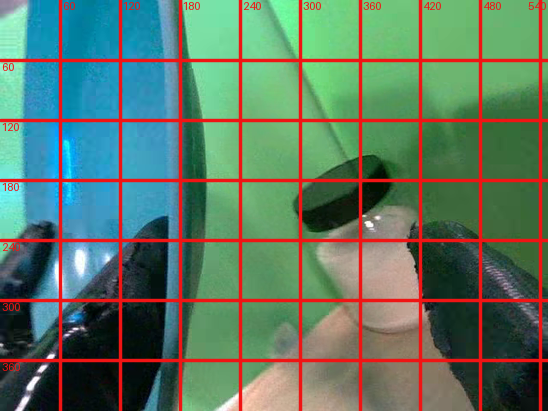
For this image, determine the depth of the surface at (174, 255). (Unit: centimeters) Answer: 6.7
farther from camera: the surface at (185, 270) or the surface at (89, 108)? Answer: surface at (89, 108)
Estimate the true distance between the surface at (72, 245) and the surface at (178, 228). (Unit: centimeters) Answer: 18.2
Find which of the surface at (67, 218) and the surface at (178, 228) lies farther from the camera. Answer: surface at (67, 218)
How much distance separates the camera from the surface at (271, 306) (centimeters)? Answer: 40.2
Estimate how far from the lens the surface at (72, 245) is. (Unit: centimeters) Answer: 21.2
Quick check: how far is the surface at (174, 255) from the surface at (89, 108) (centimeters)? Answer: 16.3
